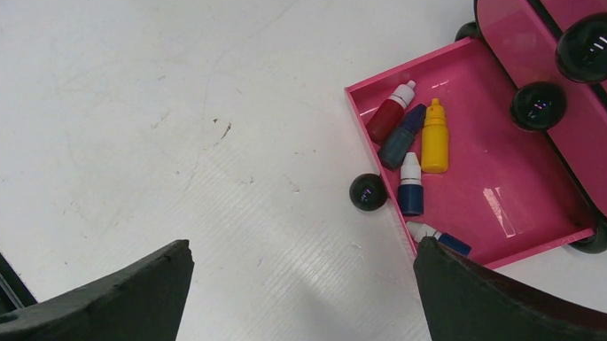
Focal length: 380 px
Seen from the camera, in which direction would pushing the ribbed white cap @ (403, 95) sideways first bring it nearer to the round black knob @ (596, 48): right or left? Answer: Right.
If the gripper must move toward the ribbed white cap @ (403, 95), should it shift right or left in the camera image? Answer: Right.
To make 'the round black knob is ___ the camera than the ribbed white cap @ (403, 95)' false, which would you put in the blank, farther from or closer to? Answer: Farther from.
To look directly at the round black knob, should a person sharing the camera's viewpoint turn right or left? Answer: Right.
